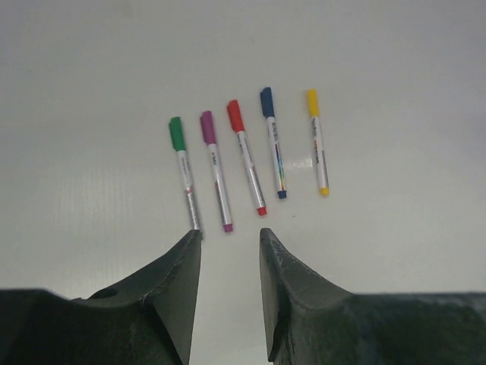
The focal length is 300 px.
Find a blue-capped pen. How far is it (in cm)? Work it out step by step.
Location: (266, 95)
Edge pixels: (265, 88), (281, 199)
Apparent span = √((281 − 265)² + (199 − 88)²) = 112 px
Real span ≈ 13.9 cm
Depth = focal length × real span / apparent span = 300 × 13.9 / 112 = 37.2 cm
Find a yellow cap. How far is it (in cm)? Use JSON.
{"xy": [313, 103], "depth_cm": 37.7}
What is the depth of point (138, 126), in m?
0.330
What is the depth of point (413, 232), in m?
0.354
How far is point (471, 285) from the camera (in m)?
0.349
